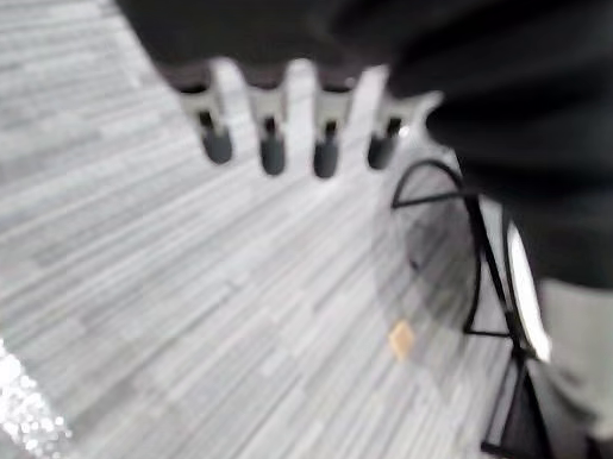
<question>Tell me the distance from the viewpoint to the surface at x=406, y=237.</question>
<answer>Approximately 47.4in.</answer>
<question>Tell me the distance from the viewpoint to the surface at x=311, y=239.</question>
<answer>Approximately 33.8in.</answer>
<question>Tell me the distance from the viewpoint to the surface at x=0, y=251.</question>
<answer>Approximately 17.2in.</answer>
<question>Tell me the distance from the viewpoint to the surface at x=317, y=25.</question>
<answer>Approximately 3.0in.</answer>
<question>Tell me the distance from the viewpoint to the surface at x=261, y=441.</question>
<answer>Approximately 26.7in.</answer>
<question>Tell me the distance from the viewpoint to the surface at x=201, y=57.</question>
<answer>Approximately 3.3in.</answer>
